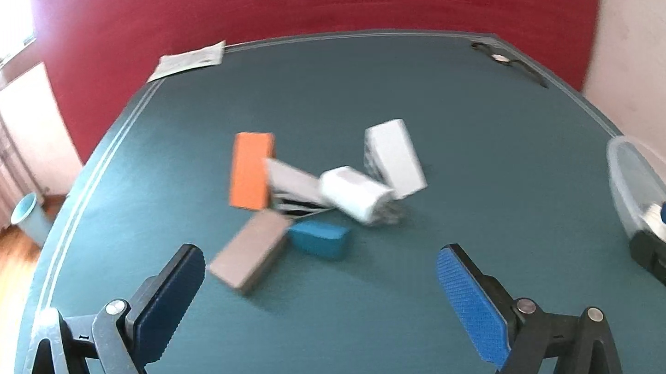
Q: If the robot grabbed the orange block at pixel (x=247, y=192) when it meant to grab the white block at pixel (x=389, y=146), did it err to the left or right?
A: left
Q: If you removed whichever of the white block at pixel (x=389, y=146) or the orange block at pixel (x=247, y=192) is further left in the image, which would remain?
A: the white block
